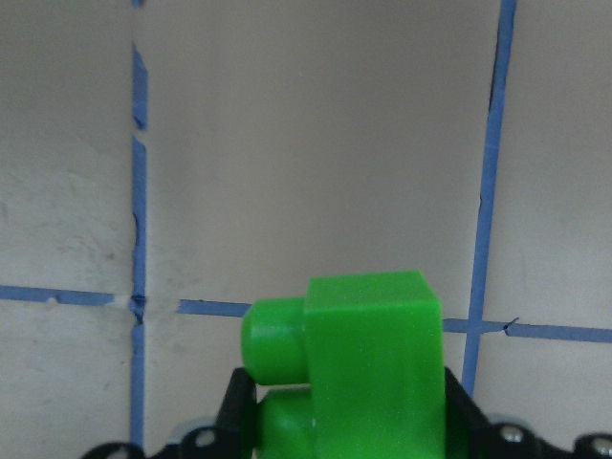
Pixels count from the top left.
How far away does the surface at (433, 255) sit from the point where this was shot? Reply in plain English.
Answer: It's about 30.9cm away.
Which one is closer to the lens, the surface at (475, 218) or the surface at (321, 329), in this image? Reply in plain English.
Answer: The nearer one is the surface at (321, 329).
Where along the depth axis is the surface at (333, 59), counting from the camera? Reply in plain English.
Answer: Approximately 29.1cm.
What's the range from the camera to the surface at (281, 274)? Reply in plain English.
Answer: The surface at (281, 274) sits about 31.0cm away.
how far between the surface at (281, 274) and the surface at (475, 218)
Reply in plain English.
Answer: Roughly 14.0cm in a straight line.
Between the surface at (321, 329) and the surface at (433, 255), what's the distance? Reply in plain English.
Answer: 20.2cm or so.
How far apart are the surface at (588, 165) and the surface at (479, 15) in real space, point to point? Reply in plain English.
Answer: Somewhere around 12.5cm.
